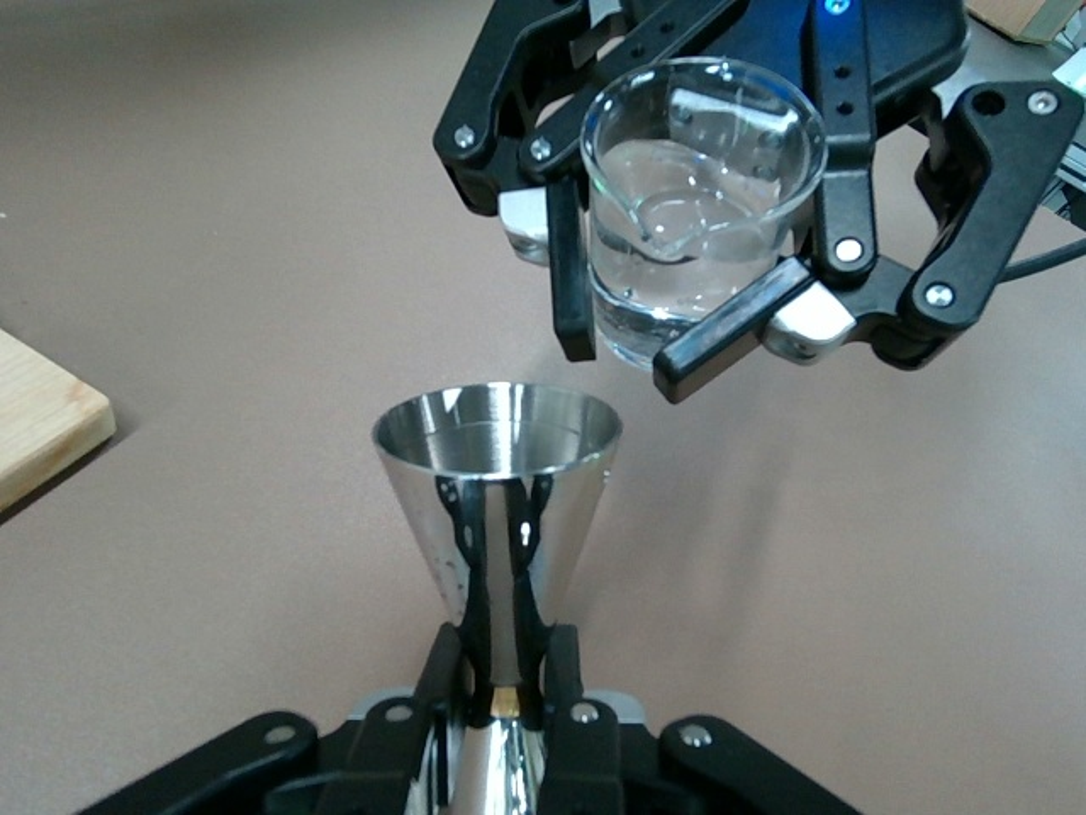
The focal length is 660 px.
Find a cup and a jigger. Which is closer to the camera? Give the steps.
Cup: pixel (703, 151), depth ~ 15.9 cm
Jigger: pixel (492, 535), depth ~ 11.2 cm
Depths: 11.2 < 15.9
Closer: jigger
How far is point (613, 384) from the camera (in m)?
0.36
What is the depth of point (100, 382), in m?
0.25
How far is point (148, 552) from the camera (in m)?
0.22
